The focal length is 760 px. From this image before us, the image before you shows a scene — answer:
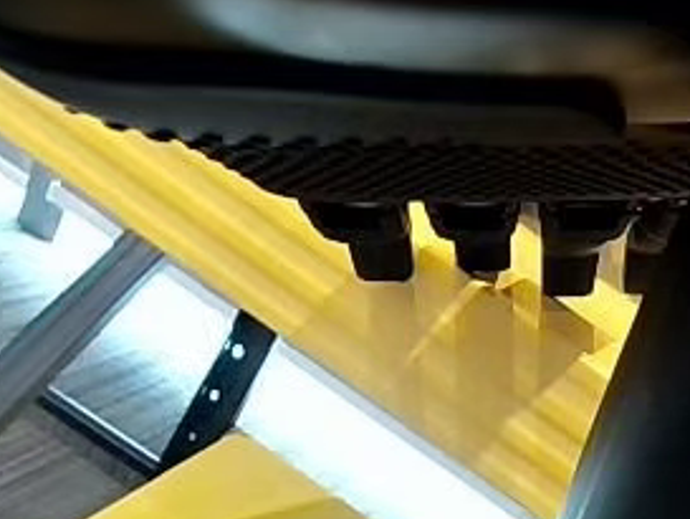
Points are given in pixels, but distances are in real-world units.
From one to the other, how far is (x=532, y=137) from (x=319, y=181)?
0.029m

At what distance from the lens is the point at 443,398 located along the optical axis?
0.212 m

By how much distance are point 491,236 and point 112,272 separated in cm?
47.4

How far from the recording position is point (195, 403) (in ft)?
3.103

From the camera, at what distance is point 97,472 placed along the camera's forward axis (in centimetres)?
116.6

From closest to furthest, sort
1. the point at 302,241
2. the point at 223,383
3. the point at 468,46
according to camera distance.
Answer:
the point at 468,46
the point at 302,241
the point at 223,383

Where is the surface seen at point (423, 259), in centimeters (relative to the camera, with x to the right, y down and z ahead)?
(2.1, 0.0, 20.4)

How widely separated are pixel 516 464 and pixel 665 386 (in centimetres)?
15.3

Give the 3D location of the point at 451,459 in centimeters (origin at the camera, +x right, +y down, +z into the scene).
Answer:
(3.1, 5.9, 22.0)

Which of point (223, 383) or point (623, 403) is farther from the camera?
point (223, 383)

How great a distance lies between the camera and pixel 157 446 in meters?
1.202

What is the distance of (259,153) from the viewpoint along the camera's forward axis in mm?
83

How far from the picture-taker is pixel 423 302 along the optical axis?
20.8 cm

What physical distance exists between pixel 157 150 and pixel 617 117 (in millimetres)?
218

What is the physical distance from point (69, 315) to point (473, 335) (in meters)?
0.444

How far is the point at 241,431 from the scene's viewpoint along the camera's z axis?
0.885 metres

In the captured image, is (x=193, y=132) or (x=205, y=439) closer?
(x=193, y=132)

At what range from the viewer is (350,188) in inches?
3.62

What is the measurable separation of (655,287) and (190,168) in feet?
0.674

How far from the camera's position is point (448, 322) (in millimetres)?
207

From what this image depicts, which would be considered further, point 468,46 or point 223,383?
point 223,383

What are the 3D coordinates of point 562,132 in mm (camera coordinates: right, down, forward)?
(19, -11, 67)

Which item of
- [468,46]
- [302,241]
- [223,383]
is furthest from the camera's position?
[223,383]
